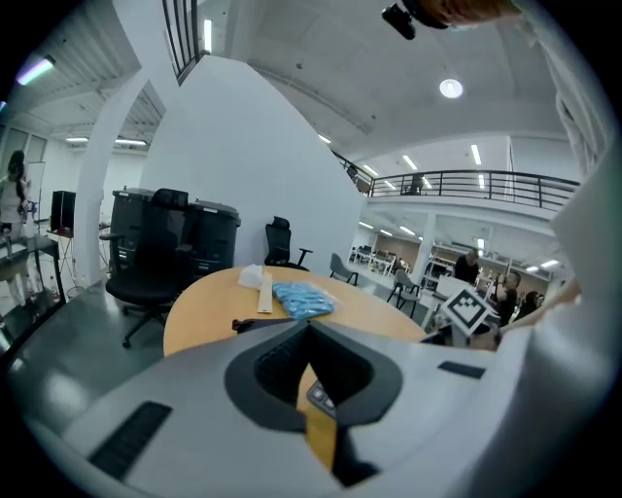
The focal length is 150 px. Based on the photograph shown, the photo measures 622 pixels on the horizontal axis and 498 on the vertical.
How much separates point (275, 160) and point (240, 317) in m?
2.23

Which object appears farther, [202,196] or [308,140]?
[308,140]

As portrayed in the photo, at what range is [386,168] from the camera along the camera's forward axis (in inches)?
218.22

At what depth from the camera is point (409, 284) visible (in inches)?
84.25

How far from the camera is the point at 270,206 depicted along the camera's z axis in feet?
7.00

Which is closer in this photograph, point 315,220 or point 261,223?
point 261,223

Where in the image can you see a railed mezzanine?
[485,185]

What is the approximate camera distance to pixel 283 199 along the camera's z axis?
7.225ft

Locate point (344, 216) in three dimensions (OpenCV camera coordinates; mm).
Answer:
(756, -627, 2900)

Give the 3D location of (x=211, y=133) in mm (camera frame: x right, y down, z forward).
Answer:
(-1305, -1544, 1478)

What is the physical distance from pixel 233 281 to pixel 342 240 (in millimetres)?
2672

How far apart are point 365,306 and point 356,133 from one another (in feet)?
21.53

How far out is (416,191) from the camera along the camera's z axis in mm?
3560

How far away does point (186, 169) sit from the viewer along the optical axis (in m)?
1.46

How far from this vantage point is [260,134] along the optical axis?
1.79 meters

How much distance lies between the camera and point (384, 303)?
2.486 ft

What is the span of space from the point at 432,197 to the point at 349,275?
3.03m

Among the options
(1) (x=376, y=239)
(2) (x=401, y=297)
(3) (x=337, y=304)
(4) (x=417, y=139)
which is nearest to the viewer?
(3) (x=337, y=304)
